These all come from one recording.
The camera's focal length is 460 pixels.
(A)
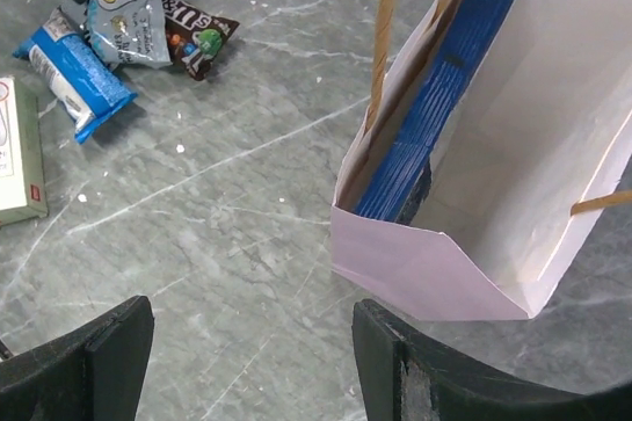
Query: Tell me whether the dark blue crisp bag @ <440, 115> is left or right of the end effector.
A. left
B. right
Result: B. right
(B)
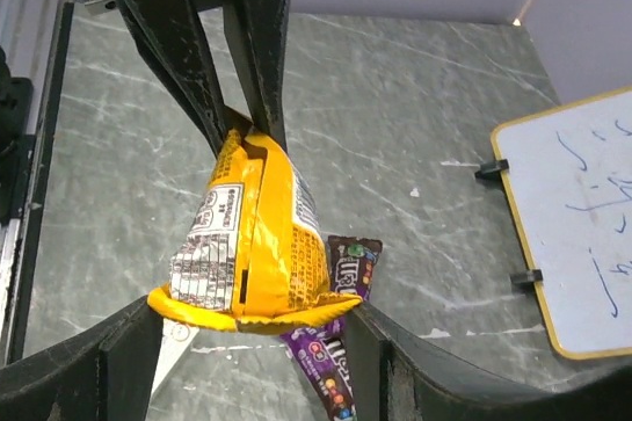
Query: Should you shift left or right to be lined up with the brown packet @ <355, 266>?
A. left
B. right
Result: B. right
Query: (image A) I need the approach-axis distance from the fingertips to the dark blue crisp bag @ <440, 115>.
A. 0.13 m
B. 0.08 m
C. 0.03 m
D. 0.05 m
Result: B. 0.08 m
